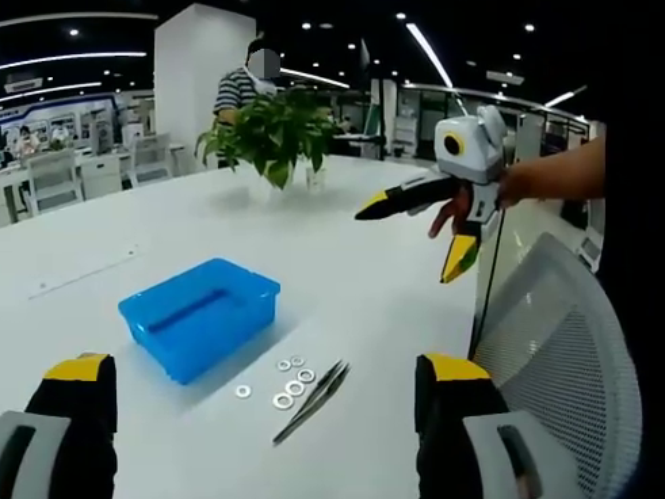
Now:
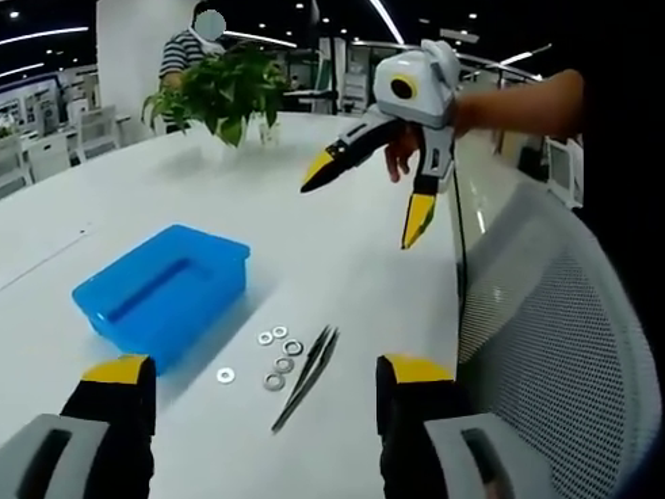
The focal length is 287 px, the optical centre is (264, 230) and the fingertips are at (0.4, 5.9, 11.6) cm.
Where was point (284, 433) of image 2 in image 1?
[286, 446]
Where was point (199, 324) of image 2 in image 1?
[227, 346]
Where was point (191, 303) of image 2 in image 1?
[223, 326]
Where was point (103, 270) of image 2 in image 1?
[149, 289]
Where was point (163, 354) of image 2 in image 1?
[189, 367]
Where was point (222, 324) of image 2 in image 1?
[248, 348]
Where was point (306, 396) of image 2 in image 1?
[310, 418]
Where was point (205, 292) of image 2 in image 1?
[236, 319]
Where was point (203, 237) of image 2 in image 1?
[241, 272]
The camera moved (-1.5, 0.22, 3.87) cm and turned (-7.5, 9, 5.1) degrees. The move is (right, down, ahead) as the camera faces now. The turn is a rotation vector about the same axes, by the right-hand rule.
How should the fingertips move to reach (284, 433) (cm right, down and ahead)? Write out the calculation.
Same point in image 1: (286, 446)
Lens distortion: too large to triangulate
Depth: about 17.7 cm
Right of the camera: about 1.5 cm
Down from the camera: about 15.4 cm
Offset = (right, down, depth) - fingertips = (1.5, 15.4, 17.7) - (0.4, 5.9, 11.6) = (1.1, 9.5, 6.1) cm
Between the fingers? no
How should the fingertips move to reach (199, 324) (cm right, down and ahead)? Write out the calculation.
Same point in image 1: (227, 346)
Lens distortion: too large to triangulate
Depth: about 25.9 cm
Right of the camera: about -6.2 cm
Down from the camera: about 9.0 cm
Offset = (right, down, depth) - fingertips = (-6.2, 9.0, 25.9) - (0.4, 5.9, 11.6) = (-6.6, 3.1, 14.3) cm
Between the fingers? no
